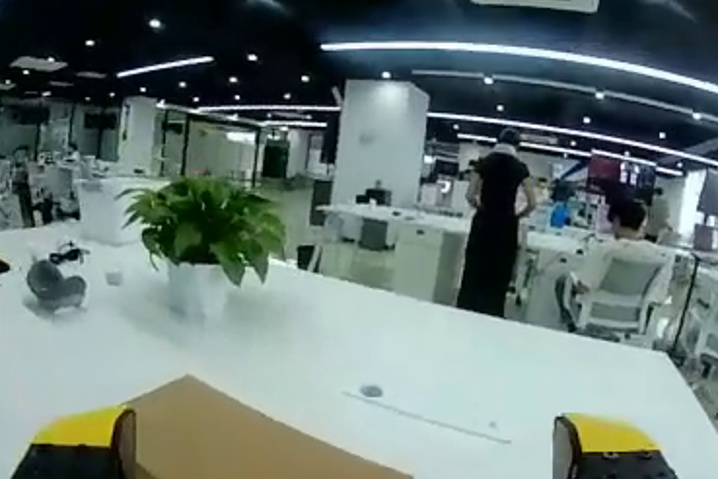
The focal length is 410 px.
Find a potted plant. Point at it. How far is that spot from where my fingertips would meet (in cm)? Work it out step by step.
Where the fingertips would meet: at (367, 402), depth ≈ 12.8 cm
Potted plant: at (216, 230), depth ≈ 83.5 cm
Ahead = object depth - fingertip depth = 83.5 - 12.8 = 70.7 cm
Right of the fingertips ≈ -25.4 cm
Down from the fingertips ≈ -6.4 cm
Distance = √(ahead² + right² + down²) = √(70.7² + (-25.4)² + (-6.4)²) = 75.4 cm
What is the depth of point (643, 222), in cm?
190.4
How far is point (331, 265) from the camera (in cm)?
439.5
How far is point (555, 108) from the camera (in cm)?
535.0
